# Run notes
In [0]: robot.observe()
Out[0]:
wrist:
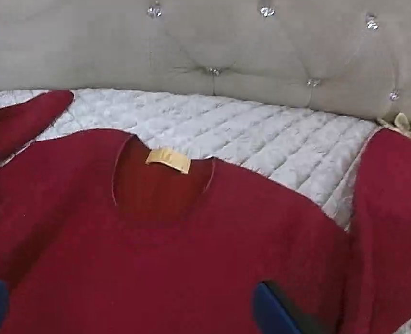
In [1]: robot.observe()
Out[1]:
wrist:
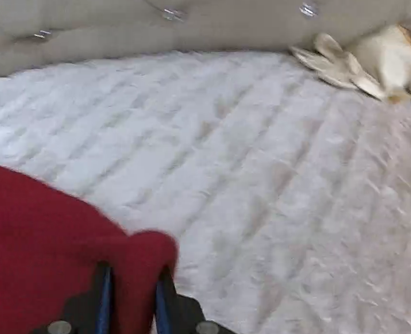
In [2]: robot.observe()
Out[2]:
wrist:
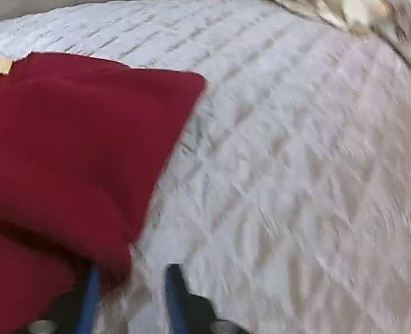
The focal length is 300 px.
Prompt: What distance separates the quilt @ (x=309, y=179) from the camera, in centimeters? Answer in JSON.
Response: {"estimate_cm": 17.7}

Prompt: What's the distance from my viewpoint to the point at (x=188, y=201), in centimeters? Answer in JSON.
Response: {"estimate_cm": 16.5}

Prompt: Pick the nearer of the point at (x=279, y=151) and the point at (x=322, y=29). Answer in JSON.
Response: {"estimate": "point at (x=279, y=151)"}

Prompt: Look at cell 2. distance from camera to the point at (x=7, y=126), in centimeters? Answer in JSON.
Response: {"estimate_cm": 15.3}

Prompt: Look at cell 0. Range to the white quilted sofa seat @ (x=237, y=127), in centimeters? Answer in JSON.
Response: {"estimate_cm": 37.8}

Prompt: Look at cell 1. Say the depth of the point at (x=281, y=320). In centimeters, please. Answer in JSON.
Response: {"estimate_cm": 13.2}

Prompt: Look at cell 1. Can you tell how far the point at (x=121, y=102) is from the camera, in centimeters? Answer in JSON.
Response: {"estimate_cm": 23.6}

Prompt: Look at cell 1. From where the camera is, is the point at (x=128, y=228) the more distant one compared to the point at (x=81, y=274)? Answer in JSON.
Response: {"estimate": true}

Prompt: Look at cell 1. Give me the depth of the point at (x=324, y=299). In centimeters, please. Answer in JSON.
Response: {"estimate_cm": 13.9}

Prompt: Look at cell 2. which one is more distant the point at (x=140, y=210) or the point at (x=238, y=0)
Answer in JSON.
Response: {"estimate": "point at (x=238, y=0)"}

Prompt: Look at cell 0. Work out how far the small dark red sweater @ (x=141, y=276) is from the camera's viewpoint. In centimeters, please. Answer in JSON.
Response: {"estimate_cm": 19.9}

